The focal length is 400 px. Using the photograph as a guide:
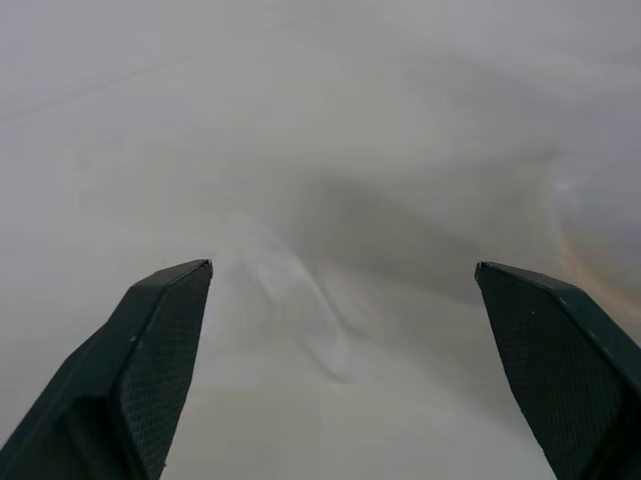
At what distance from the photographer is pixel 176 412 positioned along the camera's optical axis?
0.074 metres

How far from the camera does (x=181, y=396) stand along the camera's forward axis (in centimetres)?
7.7

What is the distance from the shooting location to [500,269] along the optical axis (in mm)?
92

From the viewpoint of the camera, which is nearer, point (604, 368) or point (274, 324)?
point (604, 368)

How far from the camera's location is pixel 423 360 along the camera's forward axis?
0.412 ft

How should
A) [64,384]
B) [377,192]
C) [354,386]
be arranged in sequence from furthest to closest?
[377,192] > [354,386] > [64,384]

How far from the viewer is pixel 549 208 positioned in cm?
16.7

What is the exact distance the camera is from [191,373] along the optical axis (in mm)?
84

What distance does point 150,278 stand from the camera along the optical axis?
0.079m

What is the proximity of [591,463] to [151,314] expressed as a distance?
0.074 meters

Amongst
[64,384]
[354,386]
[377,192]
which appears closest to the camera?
[64,384]

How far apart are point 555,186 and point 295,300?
4.87 inches

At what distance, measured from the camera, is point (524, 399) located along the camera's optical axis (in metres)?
0.078

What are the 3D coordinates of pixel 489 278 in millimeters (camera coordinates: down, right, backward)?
(9, 41, -96)

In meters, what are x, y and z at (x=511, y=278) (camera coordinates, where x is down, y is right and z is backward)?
(0.008, 0.042, -0.086)

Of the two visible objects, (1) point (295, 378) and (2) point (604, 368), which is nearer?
(2) point (604, 368)

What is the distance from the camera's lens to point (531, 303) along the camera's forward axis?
0.077 meters

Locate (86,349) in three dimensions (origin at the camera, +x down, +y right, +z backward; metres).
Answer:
(0.017, -0.036, -0.060)

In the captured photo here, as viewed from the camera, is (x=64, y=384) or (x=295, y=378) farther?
(x=295, y=378)

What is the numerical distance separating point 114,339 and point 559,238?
164mm
